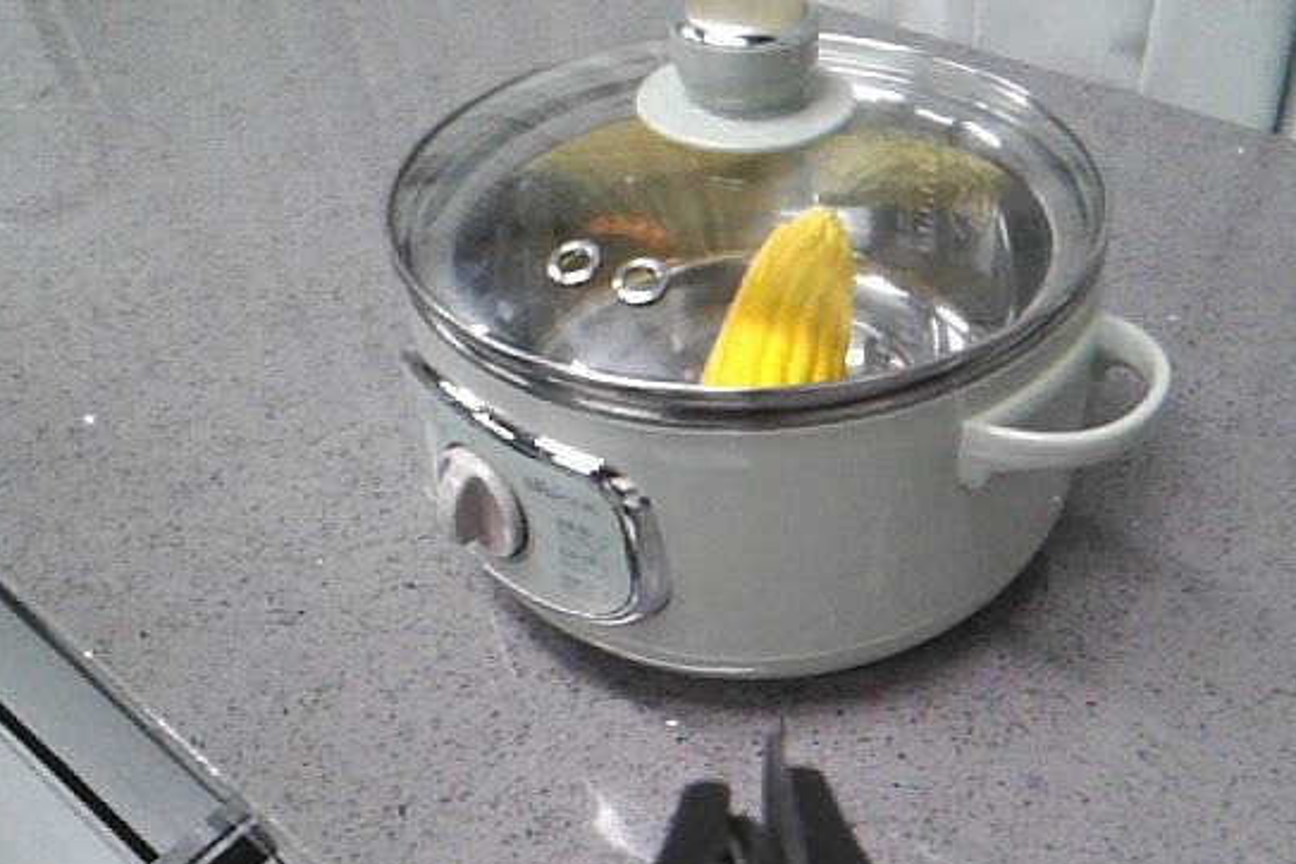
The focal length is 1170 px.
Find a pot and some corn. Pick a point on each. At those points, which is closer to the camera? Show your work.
Pot: pixel (786, 531), depth ≈ 34.8 cm
Corn: pixel (786, 323), depth ≈ 42.1 cm
Comparison: 34.8 < 42.1
Answer: pot
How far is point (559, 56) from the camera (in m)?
0.79
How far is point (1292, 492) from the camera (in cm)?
48.6
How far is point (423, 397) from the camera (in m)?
0.38
